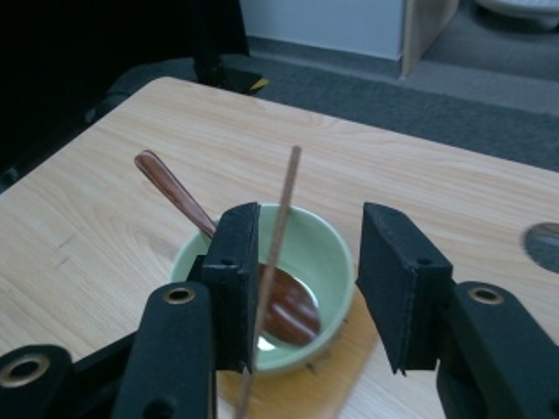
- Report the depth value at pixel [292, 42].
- Pixel [292, 42] has a depth from the camera of 1.668 meters.
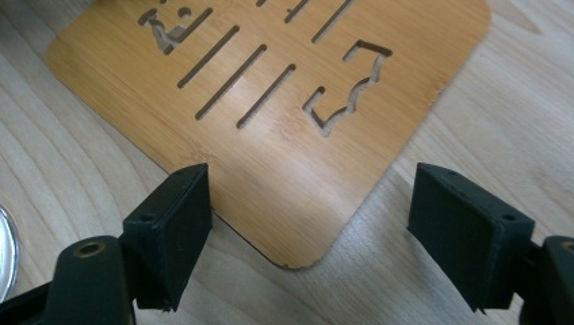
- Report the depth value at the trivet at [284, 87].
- The trivet at [284, 87] has a depth from the camera of 0.119 meters.
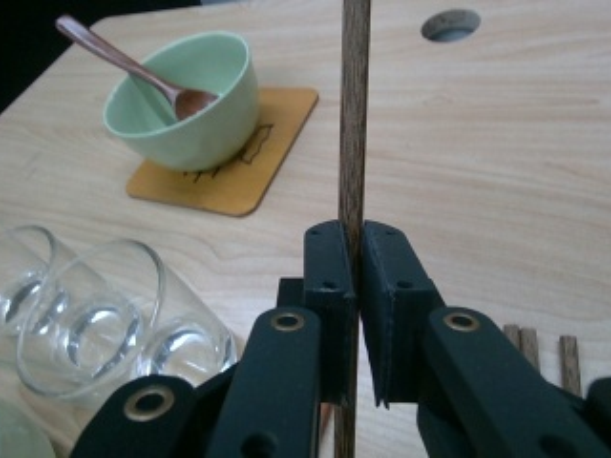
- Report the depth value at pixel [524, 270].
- Pixel [524, 270] has a depth from the camera of 0.216 meters.
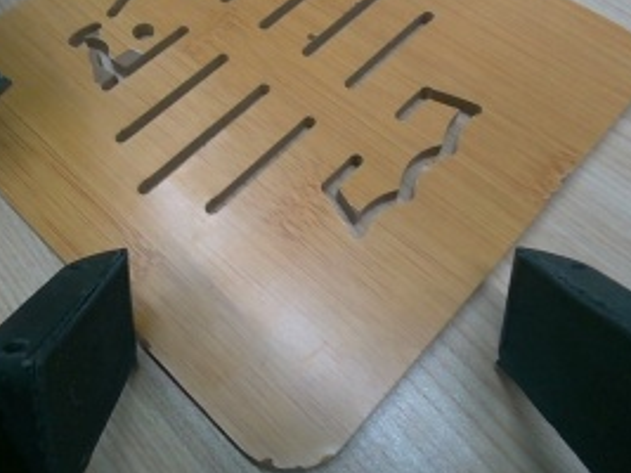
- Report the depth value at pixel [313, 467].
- Pixel [313, 467] has a depth from the camera of 0.094 meters.
